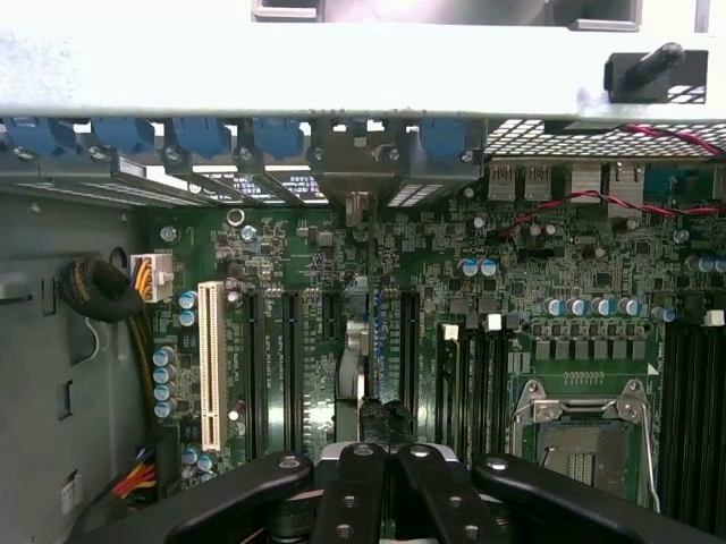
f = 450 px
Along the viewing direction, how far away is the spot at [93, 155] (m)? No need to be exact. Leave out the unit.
0.12

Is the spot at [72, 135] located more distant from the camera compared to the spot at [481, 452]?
nope

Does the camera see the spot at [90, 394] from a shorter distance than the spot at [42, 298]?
nope

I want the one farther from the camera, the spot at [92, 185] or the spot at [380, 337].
spot at [380, 337]

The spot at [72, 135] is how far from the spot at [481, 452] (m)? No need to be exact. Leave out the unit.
0.23

